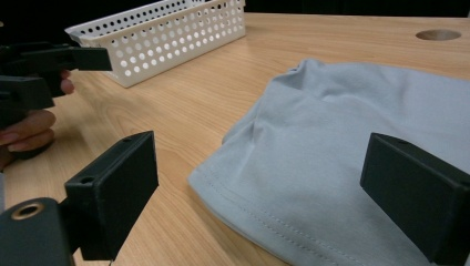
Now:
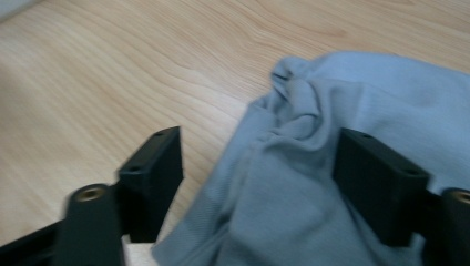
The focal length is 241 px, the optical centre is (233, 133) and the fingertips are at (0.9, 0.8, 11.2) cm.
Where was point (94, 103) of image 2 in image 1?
[189, 106]
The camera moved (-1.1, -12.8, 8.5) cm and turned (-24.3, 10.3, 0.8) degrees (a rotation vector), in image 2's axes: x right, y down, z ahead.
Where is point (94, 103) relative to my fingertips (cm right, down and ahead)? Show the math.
Same point in image 1: (189, 106)
Lens distortion: small
With the camera's turn undone = (189, 106) rotated by (24.3, -10.3, -0.8) degrees = (129, -14)
Shift in y = -14 − 103 = -117 px
Pixels from centre = -14 − 133 = -147 px
Depth = (focal length × move down − pixels from centre × move ahead) ÷ shift = (241 × (-12.8) − (-147) × 8.5) ÷ (-117) = (-3084.8 − (-1249.5)) ÷ (-117) = -1835.3 ÷ (-117) = 15.7 cm
Right of the camera = (x − centre x) × depth ÷ focal length = (94 − 233) × 15.7 ÷ 241 = -9.1 cm
Down from the camera = (y − centre y) × depth ÷ focal length = (103 − 133) × 15.7 ÷ 241 = -2.0 cm
From the fingertips = (right, down, depth) − fingertips = (-9.1, -2.0, 15.7) − (0.9, 0.8, 11.2) = (-10.0, -2.8, 4.5) cm
If I closed now, would that point be between the fingertips? no
